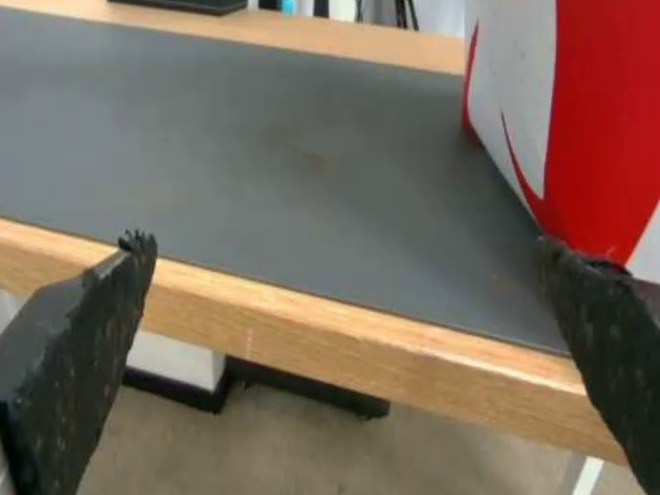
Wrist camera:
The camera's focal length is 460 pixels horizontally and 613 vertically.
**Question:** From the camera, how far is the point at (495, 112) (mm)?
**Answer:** Roughly 272 mm.

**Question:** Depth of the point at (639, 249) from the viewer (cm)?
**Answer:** That's 17.2 cm.

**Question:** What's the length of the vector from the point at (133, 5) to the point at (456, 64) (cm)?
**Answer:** Straight line: 51.4 cm.

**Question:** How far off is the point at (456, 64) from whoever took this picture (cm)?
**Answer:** The depth is 59.0 cm.

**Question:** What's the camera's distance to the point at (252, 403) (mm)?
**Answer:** It's 1203 mm away.

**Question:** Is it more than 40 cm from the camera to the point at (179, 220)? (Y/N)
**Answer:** N

